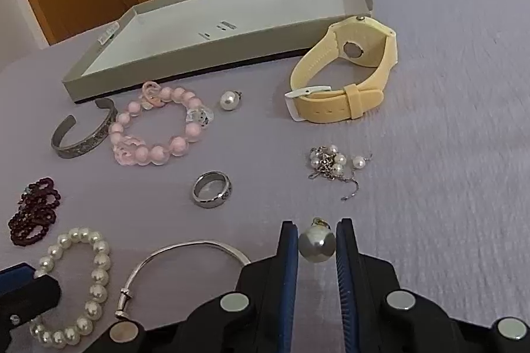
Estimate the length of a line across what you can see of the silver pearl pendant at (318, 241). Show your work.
Physical size: about 1.4 cm
Edge pixels: (304, 258), (330, 229)
Size in the image = sqrt((330 - 304)^2 + (258 - 229)^2) = 39 px
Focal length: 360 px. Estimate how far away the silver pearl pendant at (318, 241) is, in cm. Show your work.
Depth = focal length * physical size / size in the image = 360 * 1.4 / 39 = 12.9 cm
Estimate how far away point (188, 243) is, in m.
0.164
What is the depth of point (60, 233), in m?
0.181
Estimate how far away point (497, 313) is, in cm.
11.5
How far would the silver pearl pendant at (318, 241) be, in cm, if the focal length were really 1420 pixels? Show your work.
Depth = focal length * physical size / size in the image = 1420 * 1.4 / 39 = 51.0 cm
